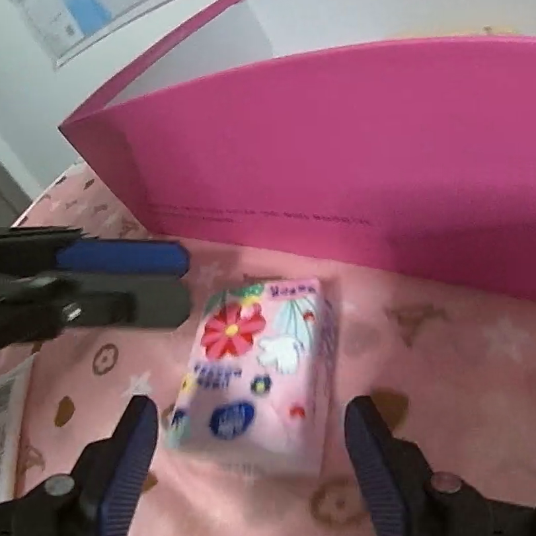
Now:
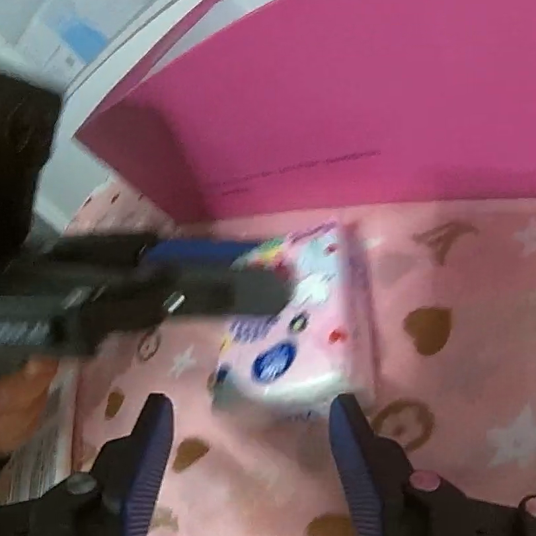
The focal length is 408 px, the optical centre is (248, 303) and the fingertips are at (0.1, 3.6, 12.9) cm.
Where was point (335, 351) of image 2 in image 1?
[293, 425]
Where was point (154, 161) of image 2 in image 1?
[130, 170]
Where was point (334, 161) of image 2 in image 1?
[320, 219]
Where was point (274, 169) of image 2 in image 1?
[256, 210]
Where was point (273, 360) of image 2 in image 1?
[232, 417]
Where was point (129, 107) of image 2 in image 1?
[112, 116]
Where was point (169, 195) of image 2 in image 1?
[142, 204]
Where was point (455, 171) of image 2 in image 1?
[439, 253]
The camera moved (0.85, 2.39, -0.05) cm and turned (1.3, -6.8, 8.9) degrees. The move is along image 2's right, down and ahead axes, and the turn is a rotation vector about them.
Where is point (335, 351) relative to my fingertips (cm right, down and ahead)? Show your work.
In image 1: (293, 425)
Lens distortion: small
With the camera's turn undone = (293, 425) rotated by (-1.3, 6.8, -8.9) degrees = (363, 426)
Shift in y = 426 - 351 = 75 px
Pixels from centre = 426 - 303 = 123 px
Depth = (focal length × move down - pixels from centre × move ahead) / shift = (408 × 2.39 - 123 × (-0.05)) / 75 = (975.12 - (-6.15)) / 75 = 981.27 / 75 = 13.1 cm
Right of the camera = (x - centre x) × depth / focal length = (335 - 248) × 13.1 / 408 = 2.8 cm
Down from the camera = (y - centre y) × depth / focal length = (351 - 303) × 13.1 / 408 = 1.5 cm
Offset = (right, down, depth) - fingertips = (2.8, 1.5, 13.1) - (0.1, 3.6, 12.9) = (2.7, -2.1, 0.2) cm
Between the fingers? no
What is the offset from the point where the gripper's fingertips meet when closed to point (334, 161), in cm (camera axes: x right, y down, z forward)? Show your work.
In image 1: (320, 219)
Lens distortion: too large to triangulate
Estimated depth ≈ 17.0 cm
Right of the camera ≈ 3.8 cm
Down from the camera ≈ -6.3 cm
Offset = (right, down, depth) - fingertips = (3.8, -6.3, 17.0) - (0.1, 3.6, 12.9) = (3.7, -9.9, 4.1) cm
Between the fingers? no
